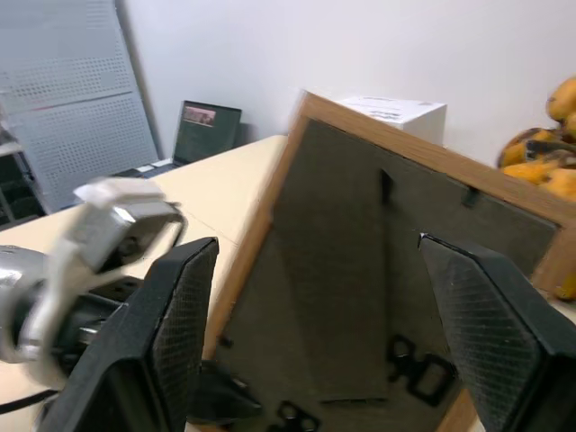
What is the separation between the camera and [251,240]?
7.24 inches

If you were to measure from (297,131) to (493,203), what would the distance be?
0.298 ft

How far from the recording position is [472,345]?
7.7 centimetres

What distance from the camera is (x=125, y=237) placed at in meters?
0.17

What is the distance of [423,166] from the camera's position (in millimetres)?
153

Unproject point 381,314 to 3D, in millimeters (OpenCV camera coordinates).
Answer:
(45, 47, 165)

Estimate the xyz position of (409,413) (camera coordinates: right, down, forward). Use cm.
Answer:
(6.1, 9.7, 17.1)

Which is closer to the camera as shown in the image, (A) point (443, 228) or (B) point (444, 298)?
(B) point (444, 298)

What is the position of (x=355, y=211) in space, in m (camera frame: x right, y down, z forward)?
(0.033, -0.002, 0.164)

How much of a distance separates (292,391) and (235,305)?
56mm

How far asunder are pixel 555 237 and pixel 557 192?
0.895 ft

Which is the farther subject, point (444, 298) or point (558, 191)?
point (558, 191)

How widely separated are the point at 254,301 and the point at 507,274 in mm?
138

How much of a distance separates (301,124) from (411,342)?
11.5cm

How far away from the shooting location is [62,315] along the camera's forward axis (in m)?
0.18

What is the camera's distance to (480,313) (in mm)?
74

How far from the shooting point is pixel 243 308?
0.632ft

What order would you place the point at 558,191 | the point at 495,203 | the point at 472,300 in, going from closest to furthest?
the point at 472,300, the point at 495,203, the point at 558,191

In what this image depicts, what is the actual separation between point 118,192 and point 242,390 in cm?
12.9

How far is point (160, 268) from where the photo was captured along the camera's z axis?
0.08 m

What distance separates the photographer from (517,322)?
0.06 m

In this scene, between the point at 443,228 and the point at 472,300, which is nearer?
the point at 472,300

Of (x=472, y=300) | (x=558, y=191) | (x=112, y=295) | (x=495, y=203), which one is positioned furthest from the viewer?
(x=558, y=191)
